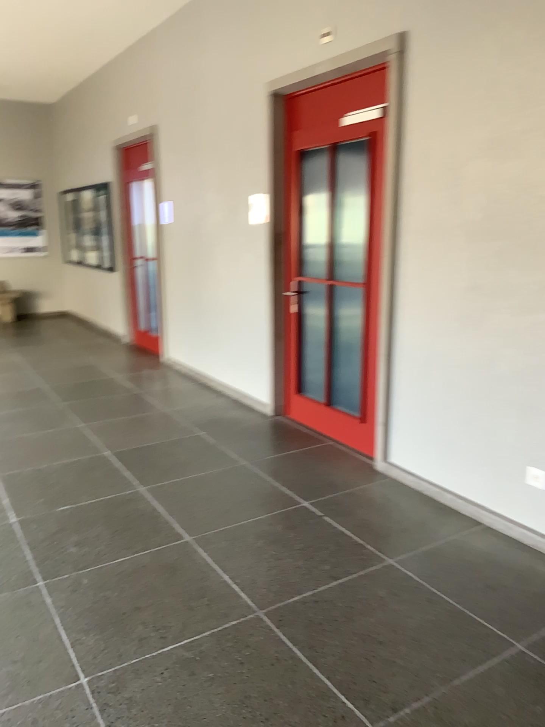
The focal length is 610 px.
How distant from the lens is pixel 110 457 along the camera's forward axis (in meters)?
3.93

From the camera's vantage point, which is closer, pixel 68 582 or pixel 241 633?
pixel 241 633

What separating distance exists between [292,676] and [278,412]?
279 cm

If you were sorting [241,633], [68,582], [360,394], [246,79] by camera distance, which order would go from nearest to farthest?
[241,633] → [68,582] → [360,394] → [246,79]

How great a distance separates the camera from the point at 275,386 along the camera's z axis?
4742 millimetres

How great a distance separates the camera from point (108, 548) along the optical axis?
9.33 ft

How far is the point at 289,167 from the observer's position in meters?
4.35

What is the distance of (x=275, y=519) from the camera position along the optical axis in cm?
312

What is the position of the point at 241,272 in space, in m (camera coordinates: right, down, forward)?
(-0.27, -0.73, 4.97)

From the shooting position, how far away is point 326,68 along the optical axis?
3.73m

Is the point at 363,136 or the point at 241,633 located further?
the point at 363,136

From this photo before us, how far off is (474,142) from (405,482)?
1.86 meters

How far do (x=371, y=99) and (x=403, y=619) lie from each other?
282 cm

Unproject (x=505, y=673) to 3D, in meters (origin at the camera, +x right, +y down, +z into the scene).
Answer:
(0.78, 1.05, 2.05)

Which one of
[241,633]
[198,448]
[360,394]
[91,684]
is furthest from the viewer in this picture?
[198,448]

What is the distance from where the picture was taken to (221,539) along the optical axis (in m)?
2.92

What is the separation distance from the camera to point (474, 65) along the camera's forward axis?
286cm

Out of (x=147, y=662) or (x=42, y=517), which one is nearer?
(x=147, y=662)

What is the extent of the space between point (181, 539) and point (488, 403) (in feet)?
5.40

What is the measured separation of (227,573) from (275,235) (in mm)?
2689

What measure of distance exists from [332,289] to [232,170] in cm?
146

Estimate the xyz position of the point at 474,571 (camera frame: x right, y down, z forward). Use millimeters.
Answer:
(873, 912, 2641)

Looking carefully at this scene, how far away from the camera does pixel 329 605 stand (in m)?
2.41
